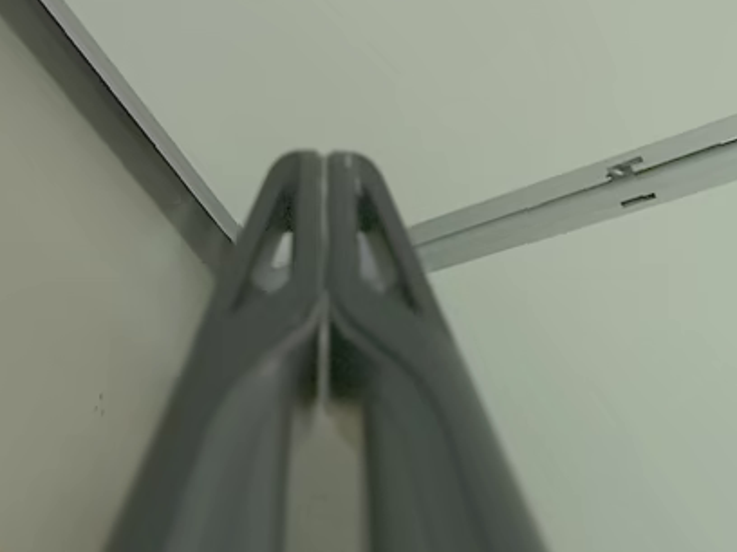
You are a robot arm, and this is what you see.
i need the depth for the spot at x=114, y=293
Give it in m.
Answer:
0.876 m
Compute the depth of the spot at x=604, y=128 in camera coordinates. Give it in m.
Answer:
0.866 m
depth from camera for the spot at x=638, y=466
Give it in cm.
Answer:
125.9 cm
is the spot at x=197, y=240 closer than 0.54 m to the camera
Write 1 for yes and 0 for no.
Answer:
0
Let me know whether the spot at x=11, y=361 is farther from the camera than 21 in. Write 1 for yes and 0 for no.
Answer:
1
